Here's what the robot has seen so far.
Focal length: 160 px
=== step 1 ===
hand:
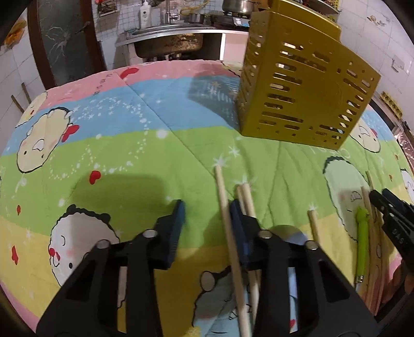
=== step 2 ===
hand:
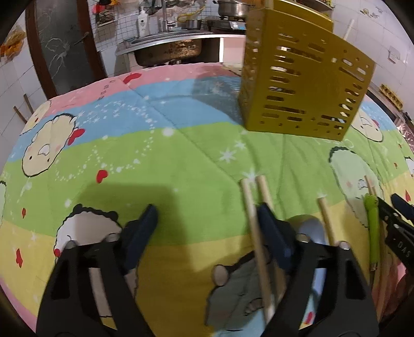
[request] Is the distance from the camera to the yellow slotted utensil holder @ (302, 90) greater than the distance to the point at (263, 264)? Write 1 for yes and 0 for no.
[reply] 1
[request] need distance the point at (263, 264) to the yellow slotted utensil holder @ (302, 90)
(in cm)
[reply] roughly 15.6 centimeters
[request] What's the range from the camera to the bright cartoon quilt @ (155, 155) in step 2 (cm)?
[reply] Roughly 14.5 centimeters from the viewpoint.
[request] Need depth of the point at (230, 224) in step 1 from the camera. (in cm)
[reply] Roughly 11.3 centimeters from the viewpoint.
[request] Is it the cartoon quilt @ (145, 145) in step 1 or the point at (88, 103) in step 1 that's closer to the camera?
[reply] The nearer one is the cartoon quilt @ (145, 145) in step 1.
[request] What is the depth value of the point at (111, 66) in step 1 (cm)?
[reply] About 101.8 centimeters.
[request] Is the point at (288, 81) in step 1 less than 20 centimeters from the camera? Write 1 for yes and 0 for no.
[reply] 1
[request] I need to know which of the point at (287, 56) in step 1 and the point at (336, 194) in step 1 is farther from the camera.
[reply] The point at (336, 194) in step 1 lies farther out.
